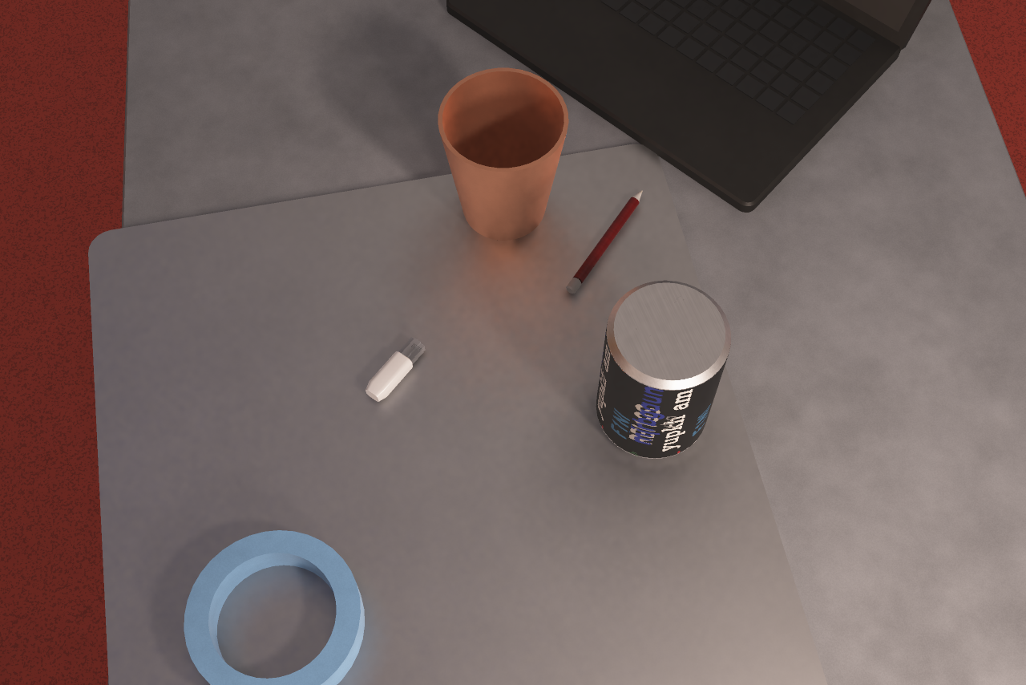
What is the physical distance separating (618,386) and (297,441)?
0.221 metres

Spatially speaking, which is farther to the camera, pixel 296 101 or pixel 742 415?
pixel 296 101

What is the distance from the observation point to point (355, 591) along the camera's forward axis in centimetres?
74.3

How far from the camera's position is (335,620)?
73.5 centimetres

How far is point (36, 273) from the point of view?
1.797 metres

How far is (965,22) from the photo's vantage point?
202.6 centimetres

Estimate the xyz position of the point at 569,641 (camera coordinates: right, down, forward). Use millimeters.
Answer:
(34, 182, 753)

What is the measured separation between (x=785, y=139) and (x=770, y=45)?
3.59 inches

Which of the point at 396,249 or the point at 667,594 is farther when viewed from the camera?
the point at 396,249

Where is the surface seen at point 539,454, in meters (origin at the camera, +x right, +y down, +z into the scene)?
(0.018, 0.073, 0.812)

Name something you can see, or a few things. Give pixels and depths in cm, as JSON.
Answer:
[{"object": "can", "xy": [660, 367], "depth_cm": 71.9}, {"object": "cup", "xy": [503, 137], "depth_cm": 88.6}]

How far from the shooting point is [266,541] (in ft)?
2.488

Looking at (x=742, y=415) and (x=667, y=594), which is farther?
(x=742, y=415)

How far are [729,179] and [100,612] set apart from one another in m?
1.049

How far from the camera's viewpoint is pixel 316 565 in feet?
2.464

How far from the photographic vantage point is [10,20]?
202.7cm

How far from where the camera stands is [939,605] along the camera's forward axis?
0.767 metres

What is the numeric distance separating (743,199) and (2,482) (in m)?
1.164
